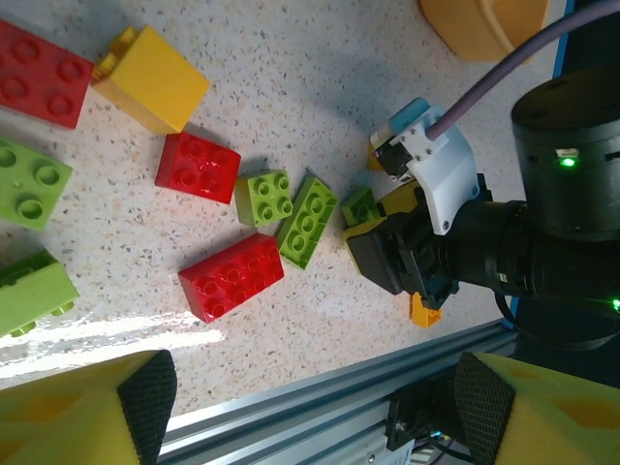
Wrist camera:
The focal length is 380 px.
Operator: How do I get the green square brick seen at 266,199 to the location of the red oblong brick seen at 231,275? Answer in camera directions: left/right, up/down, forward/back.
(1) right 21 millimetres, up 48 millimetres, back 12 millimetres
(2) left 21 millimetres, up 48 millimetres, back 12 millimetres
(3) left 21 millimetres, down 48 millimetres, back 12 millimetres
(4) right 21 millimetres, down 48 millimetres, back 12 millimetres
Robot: 3
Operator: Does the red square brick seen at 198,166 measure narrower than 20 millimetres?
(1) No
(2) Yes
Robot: 1
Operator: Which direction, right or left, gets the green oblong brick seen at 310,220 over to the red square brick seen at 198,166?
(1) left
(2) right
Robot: 1
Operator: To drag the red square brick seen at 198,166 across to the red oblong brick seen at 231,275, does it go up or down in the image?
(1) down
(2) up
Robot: 1
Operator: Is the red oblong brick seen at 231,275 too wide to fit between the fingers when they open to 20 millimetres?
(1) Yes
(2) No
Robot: 1
